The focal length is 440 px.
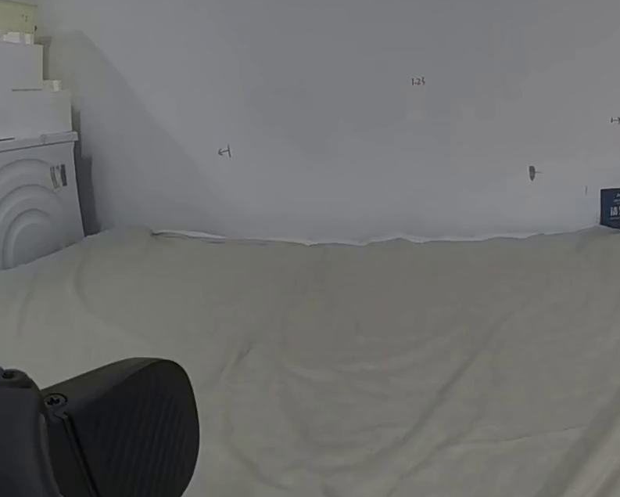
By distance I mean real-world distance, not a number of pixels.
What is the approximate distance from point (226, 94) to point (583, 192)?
1175 millimetres

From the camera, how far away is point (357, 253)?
3.769 feet

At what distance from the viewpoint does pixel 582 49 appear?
101.7cm

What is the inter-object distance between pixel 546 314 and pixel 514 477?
380 mm

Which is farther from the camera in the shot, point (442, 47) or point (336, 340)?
point (442, 47)

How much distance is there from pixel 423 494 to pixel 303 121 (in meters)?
1.133

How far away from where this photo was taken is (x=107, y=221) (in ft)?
5.543

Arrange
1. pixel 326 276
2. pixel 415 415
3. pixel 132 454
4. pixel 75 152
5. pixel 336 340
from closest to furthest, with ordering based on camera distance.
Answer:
pixel 132 454, pixel 415 415, pixel 336 340, pixel 326 276, pixel 75 152

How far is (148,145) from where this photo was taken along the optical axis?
1.541 meters

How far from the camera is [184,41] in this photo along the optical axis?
1393 millimetres

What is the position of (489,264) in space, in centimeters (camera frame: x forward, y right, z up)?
(96.7, 40.5, -4.7)

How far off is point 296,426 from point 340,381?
0.106 metres

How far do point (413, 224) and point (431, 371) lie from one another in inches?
30.31

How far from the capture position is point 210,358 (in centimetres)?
70.7

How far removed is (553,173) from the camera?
1.152 meters

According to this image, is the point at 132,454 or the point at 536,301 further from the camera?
the point at 536,301

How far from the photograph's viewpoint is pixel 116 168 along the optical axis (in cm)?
161.2

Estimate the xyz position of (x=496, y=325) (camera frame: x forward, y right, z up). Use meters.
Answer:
(0.692, 0.300, -0.137)

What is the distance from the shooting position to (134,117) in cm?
153.3

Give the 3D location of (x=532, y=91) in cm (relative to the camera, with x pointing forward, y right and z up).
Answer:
(110.4, 63.0, 44.4)

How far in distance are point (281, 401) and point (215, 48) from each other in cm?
117.3

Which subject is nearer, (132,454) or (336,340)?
(132,454)

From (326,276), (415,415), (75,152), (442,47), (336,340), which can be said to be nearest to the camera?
(415,415)
